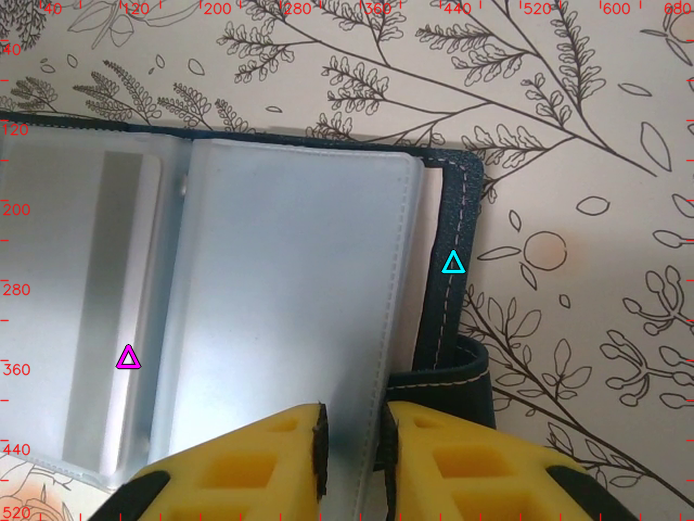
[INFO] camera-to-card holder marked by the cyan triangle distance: 0.09 m.
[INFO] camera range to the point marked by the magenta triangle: 0.11 m.
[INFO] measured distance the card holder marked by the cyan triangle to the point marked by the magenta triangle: 0.09 m.
